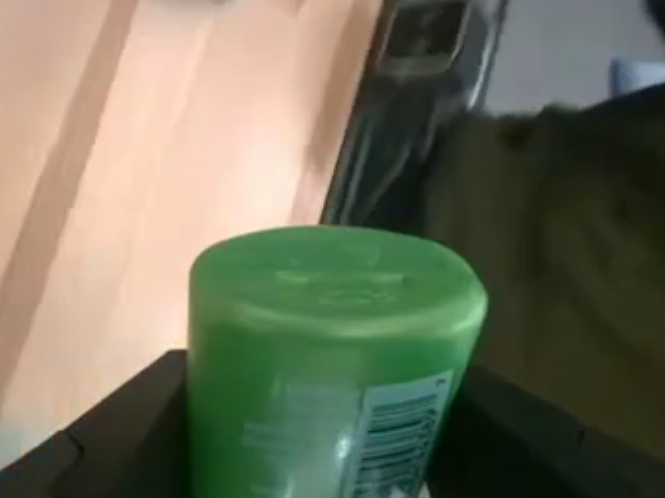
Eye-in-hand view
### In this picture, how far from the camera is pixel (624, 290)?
That's 0.564 metres.

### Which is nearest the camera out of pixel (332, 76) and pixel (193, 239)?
It looks like pixel (193, 239) is nearer.

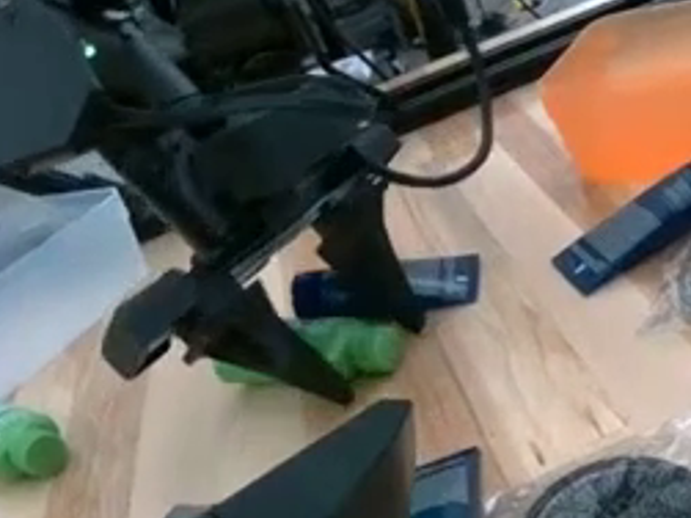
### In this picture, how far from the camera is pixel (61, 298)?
That's 0.642 metres.

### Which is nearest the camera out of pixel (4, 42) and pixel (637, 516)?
It looks like pixel (637, 516) is nearer.

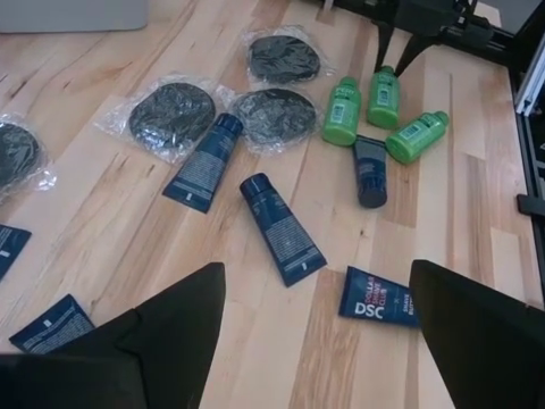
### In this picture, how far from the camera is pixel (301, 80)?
That's 0.467 metres.

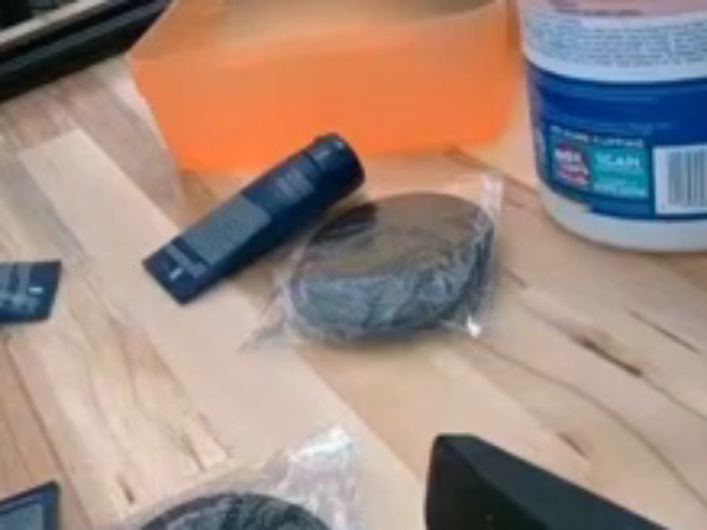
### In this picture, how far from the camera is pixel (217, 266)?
That's 0.454 metres.

